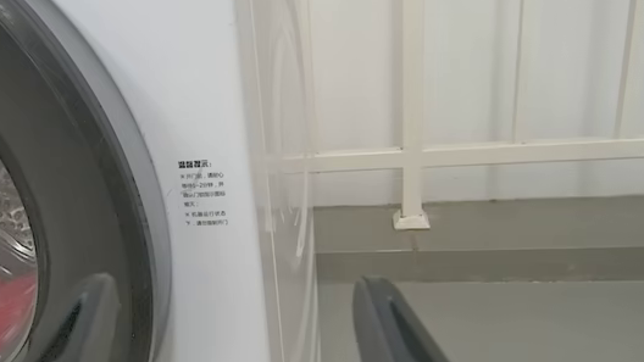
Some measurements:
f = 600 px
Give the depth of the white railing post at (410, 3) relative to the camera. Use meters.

1.27 m.

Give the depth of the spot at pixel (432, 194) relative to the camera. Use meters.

1.53 m.

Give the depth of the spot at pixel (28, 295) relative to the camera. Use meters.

0.49 m.

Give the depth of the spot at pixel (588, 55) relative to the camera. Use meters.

1.39 m.

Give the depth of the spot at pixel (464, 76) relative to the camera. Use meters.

1.41 m.

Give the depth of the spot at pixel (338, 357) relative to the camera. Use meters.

1.03 m.

